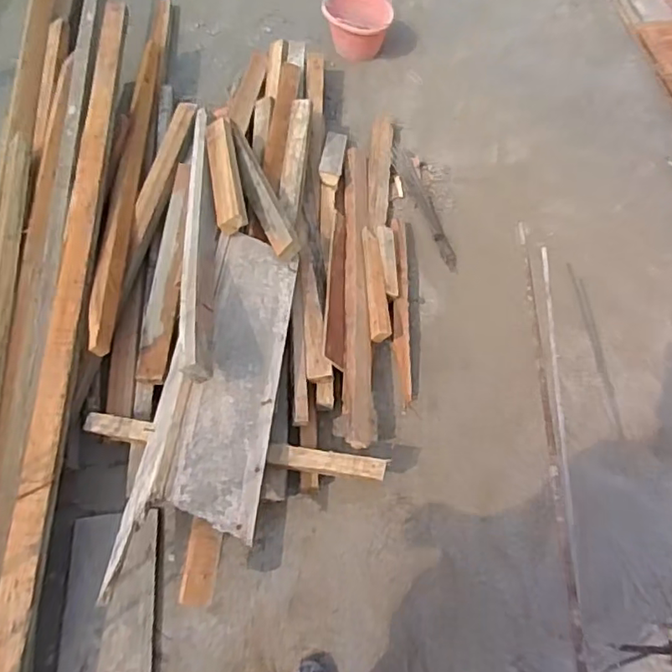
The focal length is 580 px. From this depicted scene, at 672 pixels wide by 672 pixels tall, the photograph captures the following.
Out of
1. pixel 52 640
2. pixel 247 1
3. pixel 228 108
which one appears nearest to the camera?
pixel 52 640

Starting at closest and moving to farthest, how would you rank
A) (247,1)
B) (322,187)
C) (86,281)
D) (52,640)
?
(52,640) < (86,281) < (322,187) < (247,1)

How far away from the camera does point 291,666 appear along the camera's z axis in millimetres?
1226

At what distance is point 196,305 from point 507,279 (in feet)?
2.57

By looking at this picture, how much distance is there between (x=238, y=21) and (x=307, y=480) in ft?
5.89

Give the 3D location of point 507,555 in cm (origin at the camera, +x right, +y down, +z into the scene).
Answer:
(40.1, 49.7, 137.0)

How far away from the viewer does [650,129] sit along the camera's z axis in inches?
76.50

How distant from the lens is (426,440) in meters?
1.45

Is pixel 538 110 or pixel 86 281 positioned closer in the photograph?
pixel 86 281

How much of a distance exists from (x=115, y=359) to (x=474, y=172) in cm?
122.6

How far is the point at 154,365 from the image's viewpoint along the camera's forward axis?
1.42 metres

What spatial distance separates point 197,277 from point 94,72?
87.9 centimetres

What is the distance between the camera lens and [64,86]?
1.76 metres

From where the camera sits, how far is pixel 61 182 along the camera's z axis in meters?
1.58

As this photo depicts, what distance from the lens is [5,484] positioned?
4.251 feet

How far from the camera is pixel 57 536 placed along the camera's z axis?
1347mm

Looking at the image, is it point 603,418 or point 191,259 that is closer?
point 191,259

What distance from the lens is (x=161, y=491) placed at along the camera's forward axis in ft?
3.62

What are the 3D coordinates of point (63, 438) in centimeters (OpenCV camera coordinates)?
(-56.7, 20.7, 129.4)

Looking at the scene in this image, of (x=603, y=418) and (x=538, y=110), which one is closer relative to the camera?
(x=603, y=418)

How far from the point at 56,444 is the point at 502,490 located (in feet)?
3.28

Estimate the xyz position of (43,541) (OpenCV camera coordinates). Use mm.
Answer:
(-560, 388, 1215)

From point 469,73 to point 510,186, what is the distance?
52.2cm
